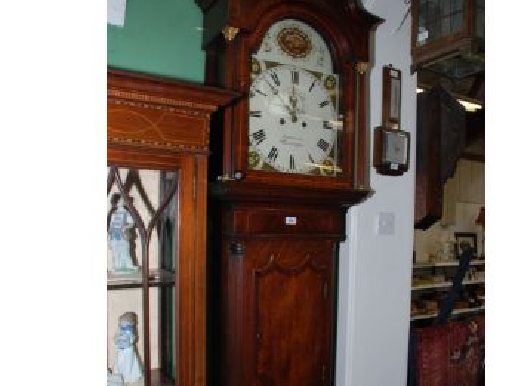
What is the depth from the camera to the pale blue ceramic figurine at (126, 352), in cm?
119.6
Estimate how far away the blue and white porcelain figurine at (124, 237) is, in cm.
117.1
